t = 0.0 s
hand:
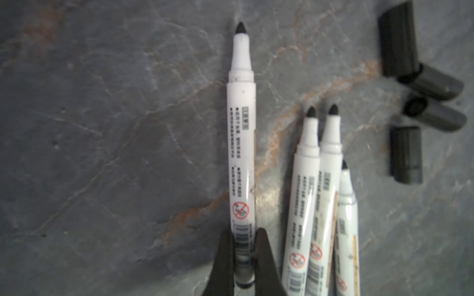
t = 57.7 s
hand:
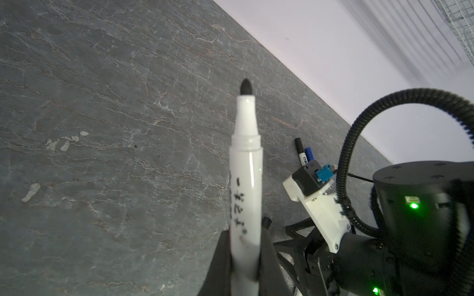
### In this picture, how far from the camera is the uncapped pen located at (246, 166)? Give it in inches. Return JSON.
{"answer_in": 2.5}

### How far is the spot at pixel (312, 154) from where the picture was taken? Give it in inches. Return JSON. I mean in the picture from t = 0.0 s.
{"answer_in": 3.5}

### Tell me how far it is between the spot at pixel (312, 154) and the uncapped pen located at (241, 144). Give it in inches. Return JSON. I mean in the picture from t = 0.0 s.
{"answer_in": 1.6}

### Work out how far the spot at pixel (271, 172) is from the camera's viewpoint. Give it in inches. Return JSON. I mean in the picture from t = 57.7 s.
{"answer_in": 12.8}

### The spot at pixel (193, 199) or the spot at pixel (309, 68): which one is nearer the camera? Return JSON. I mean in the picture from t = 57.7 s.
{"answer": "spot at pixel (193, 199)"}

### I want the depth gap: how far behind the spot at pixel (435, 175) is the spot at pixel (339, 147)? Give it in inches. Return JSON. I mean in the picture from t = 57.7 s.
{"answer_in": 13.9}

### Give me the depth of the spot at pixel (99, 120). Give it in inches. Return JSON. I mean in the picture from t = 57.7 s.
{"answer_in": 8.3}

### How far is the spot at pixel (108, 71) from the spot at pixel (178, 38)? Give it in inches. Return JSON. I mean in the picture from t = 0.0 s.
{"answer_in": 1.3}

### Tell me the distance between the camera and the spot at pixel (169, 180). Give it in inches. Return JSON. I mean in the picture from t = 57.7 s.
{"answer_in": 9.0}

